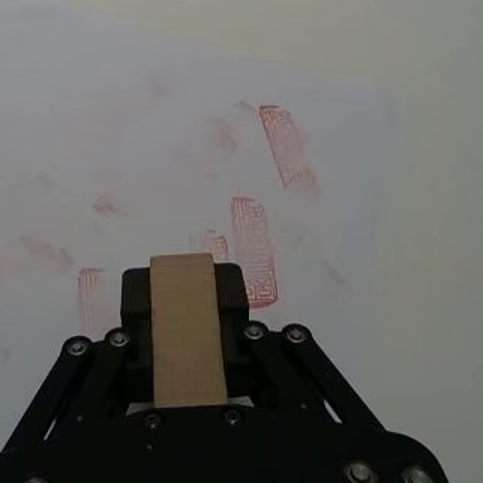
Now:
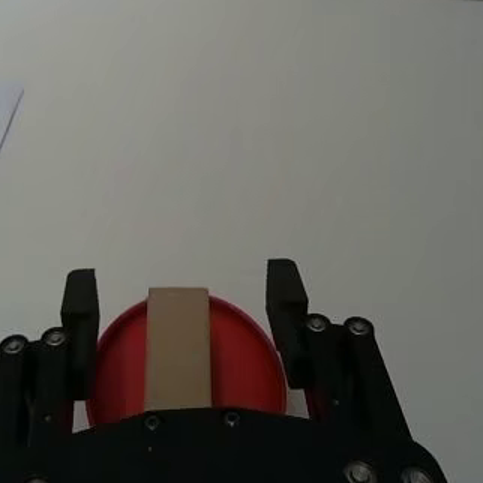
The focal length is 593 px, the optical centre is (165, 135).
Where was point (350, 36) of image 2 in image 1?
out of view
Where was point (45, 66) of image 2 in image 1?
[419, 74]
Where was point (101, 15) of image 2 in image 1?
[471, 22]
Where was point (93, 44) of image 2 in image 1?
[470, 56]
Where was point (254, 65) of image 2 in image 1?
out of view
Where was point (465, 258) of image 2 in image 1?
out of view
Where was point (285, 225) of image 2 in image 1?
out of view
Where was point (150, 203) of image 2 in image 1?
out of view
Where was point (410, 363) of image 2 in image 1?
out of view
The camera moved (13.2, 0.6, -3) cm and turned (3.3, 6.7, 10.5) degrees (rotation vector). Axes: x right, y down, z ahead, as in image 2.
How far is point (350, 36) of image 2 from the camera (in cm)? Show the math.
In image 1: out of view, so can't triangulate
Estimated depth ≈ 30.6 cm
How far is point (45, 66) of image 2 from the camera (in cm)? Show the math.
In image 1: (419, 74)
Lens distortion: small
Without the rotation = (419, 74) rotated by (-3.3, -6.7, -10.5) degrees = (328, 73)
Shift in x = 328 − 45 = 283 px
Pixels from centre = 328 − 165 = 163 px
Depth = (focal length × move right − pixels from centre × move ahead) / shift = (593 × 13.2 − 163 × (-3)) / 283 = (7827.6 − (-489)) / 283 = 8316.6 / 283 = 29.4 cm
